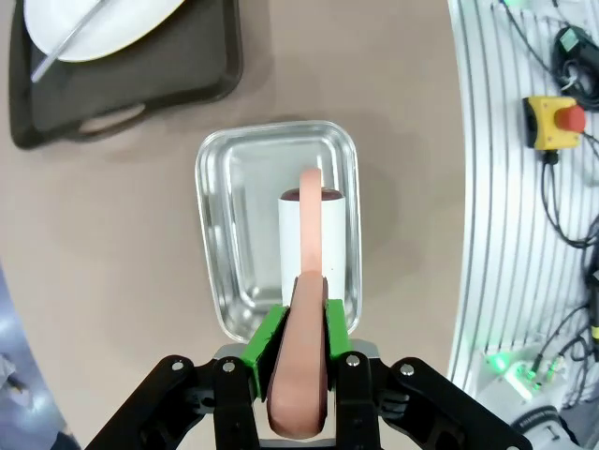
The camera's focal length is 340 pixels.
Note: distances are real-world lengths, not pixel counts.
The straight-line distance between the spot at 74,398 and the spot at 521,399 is 74 centimetres.
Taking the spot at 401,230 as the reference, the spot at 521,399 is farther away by 13 centimetres.
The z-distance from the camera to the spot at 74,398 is 40 centimetres.
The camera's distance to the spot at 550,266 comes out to 48 centimetres.
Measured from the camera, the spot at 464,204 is 32 centimetres away.
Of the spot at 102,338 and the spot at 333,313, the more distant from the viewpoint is the spot at 102,338.
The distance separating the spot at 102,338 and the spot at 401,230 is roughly 38 centimetres.
